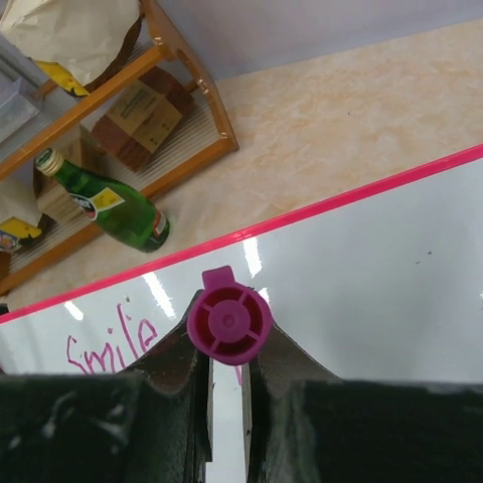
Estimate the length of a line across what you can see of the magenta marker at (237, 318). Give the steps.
Physical span ≈ 1.6 cm
Opposite edges: (195, 303), (269, 331)
Span in the image = √((269 − 195)² + (331 − 303)²) = 79 px
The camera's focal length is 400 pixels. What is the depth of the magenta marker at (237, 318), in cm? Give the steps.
Distance from the camera = focal length × physical span ÷ span in the image = 400 × 1.6 ÷ 79 = 8.1 cm
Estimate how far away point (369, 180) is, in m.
0.432
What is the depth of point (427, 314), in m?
0.186
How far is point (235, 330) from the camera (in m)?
0.079
